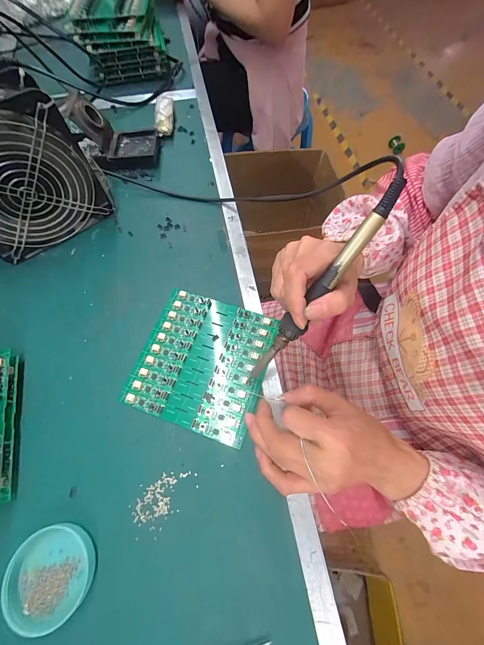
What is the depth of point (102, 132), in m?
0.358
